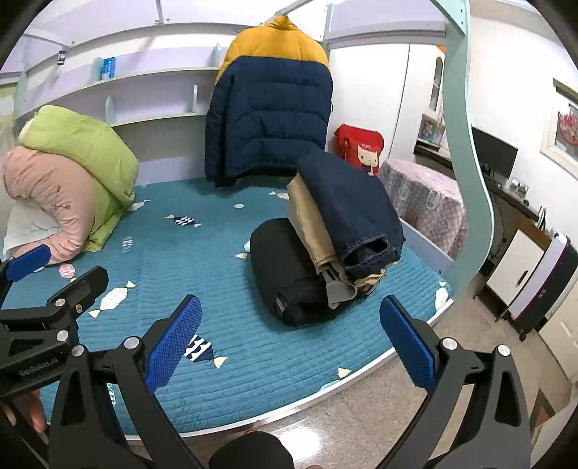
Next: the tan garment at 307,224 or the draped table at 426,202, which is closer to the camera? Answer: The tan garment.
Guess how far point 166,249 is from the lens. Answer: 664 millimeters.
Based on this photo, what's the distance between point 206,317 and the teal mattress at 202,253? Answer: 251 millimeters.
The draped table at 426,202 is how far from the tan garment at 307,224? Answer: 590 millimeters.
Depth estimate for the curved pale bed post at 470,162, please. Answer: 522 millimeters.
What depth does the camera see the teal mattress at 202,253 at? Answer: 678 millimeters.
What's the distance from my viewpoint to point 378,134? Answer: 1487 millimeters.
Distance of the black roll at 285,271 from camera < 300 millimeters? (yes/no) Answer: No.
